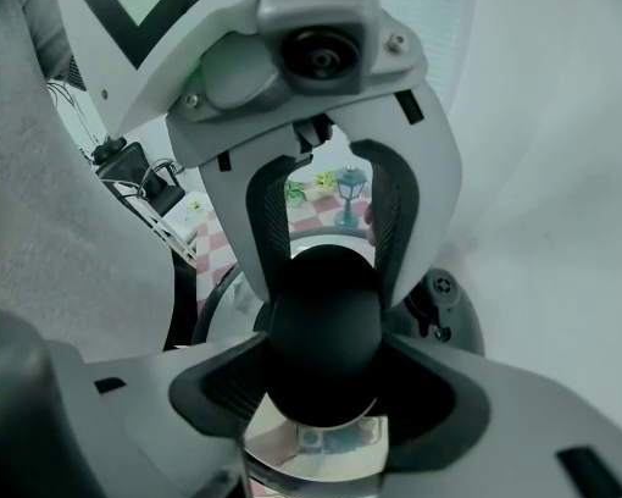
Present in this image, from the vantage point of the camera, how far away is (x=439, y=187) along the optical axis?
0.071 meters

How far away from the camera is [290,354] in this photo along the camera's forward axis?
74 mm

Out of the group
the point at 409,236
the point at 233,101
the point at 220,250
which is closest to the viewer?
the point at 233,101

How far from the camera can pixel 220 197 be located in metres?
0.095

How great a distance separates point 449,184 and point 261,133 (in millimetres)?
90

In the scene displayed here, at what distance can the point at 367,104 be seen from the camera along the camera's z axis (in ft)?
0.200

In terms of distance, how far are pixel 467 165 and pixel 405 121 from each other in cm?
58.3

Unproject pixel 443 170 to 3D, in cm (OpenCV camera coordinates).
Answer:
(5.9, -3.6, 6.7)

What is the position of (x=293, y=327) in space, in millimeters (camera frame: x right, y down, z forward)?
(-8, 36, 81)

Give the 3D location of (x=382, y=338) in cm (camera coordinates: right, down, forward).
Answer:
(3.2, 4.1, 7.5)

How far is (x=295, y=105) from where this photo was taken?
65 millimetres

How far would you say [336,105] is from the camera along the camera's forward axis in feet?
0.206

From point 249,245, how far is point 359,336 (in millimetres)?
76

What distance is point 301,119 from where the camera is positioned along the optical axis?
0.229 feet

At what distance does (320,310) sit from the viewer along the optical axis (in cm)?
8.5

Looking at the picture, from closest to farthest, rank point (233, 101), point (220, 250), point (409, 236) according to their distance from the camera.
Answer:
point (233, 101) → point (409, 236) → point (220, 250)

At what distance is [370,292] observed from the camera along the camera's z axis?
9.1 centimetres

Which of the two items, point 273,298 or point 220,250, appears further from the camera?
point 220,250

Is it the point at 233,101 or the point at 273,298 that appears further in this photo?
the point at 273,298

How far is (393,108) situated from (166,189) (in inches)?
56.44

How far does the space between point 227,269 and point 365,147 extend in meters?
0.473
